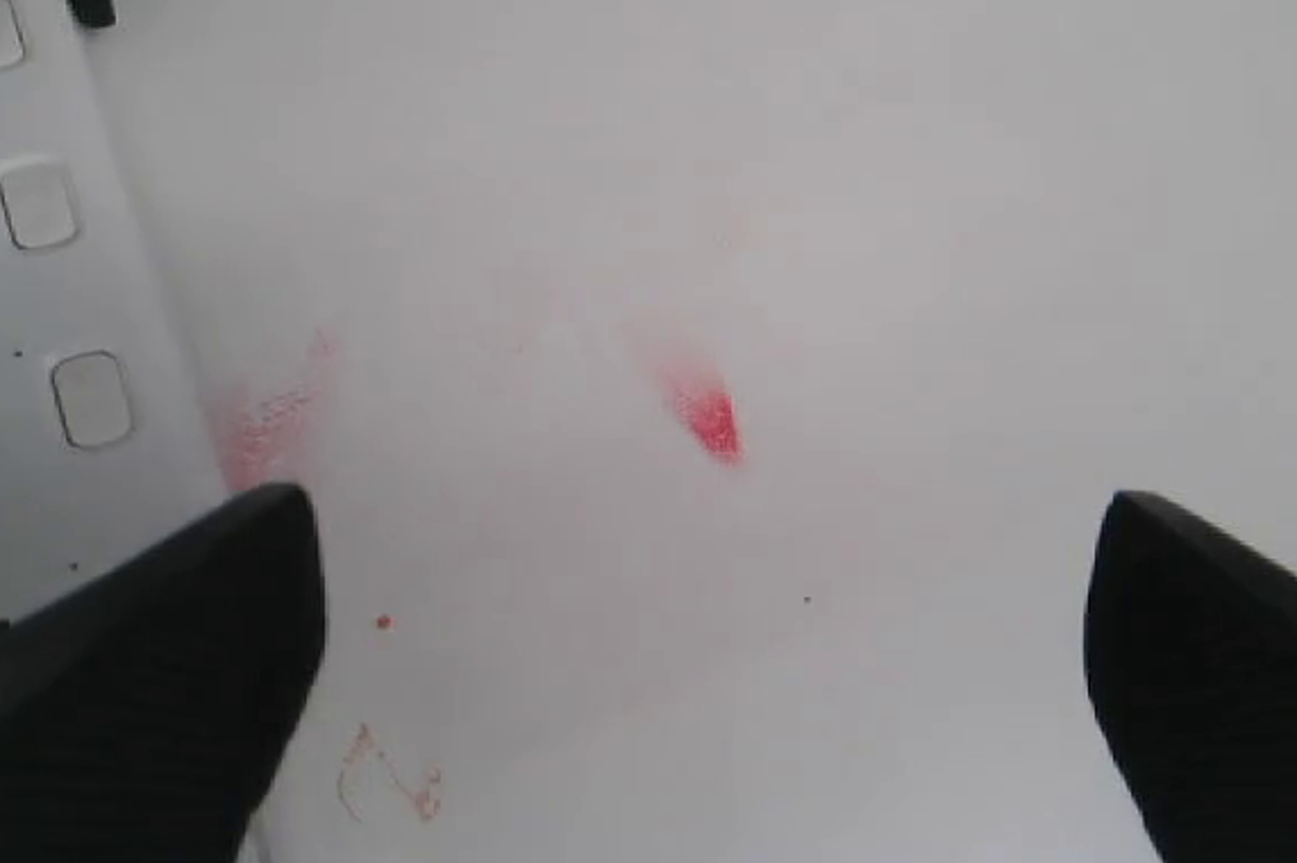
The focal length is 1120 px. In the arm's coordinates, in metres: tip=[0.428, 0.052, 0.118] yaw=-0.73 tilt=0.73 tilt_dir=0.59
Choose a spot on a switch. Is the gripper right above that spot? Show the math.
Switch: pixel (91, 398)
Going straight down, the gripper lands at: (550, 669)
Gap right in the picture ~ -0.092 m
Gap up in the picture ~ 0.046 m
Picture right, in the arm's axes = (cos(yaw), sin(yaw)) = (cos(-0.73), sin(-0.73)) = (0.745, -0.667)
Picture up, in the arm's axes = (-sin(yaw), cos(yaw)) = (0.667, 0.745)
Move = gap right * picture right + gap up * picture up = -0.092 * (0.745, -0.667) + 0.046 * (0.667, 0.745) = (-0.038, 0.096) m
Goal = tip + move = (0.428, 0.052) + (-0.038, 0.096) = (0.390, 0.148) m
Length of the move = sqrt((-0.038)**2 + 0.096**2) = 0.103 m
Lined up (within 0.02 m)? 0.103 >= 0.02, so no
